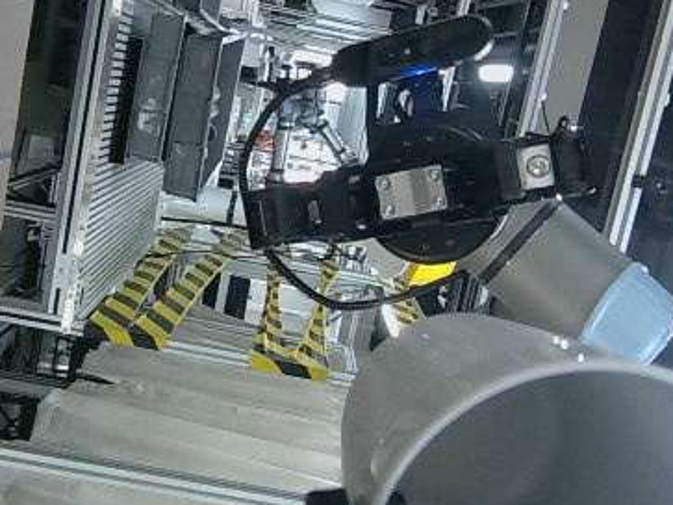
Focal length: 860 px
(1) Compare the spot at column 158, row 93 with the spot at column 610, row 479: which one is closer to the camera?
Solution: The spot at column 610, row 479 is in front.
(2) whats closer to the camera the spot at column 622, row 455 or the spot at column 488, row 264
Solution: That's the spot at column 622, row 455.
(3) Tell me how far into the scene the spot at column 190, row 99 sits, measured from the camera. Roughly is fine.
Solution: Its depth is about 211 centimeters.
(4) When you look at this picture and think about how far things are from the camera, which would you say is nearer, the spot at column 672, row 427 or the spot at column 568, row 400?
Solution: The spot at column 672, row 427 is in front.
(5) The spot at column 610, row 479 is how far from the spot at column 568, row 400? Roughly is fine.
Solution: My estimate is 2 centimeters.
